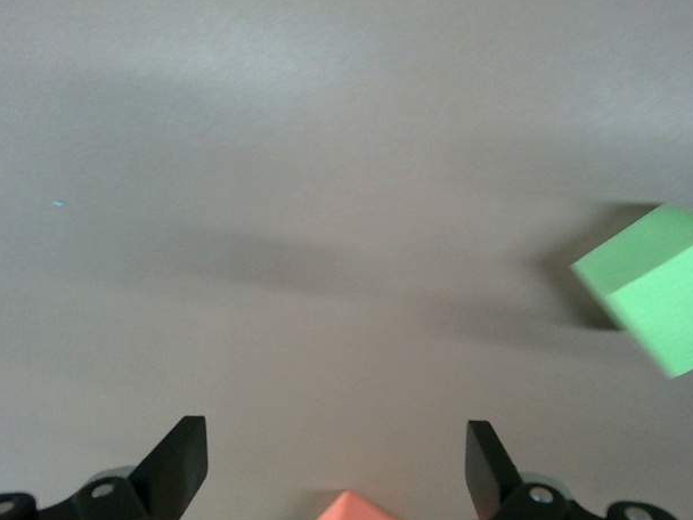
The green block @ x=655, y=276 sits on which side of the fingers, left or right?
Right
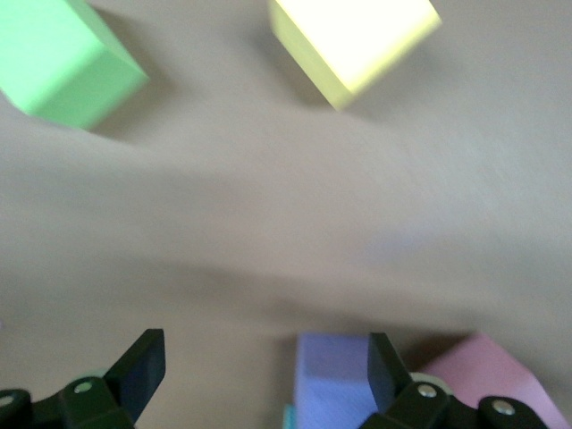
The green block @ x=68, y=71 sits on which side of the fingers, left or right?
Left
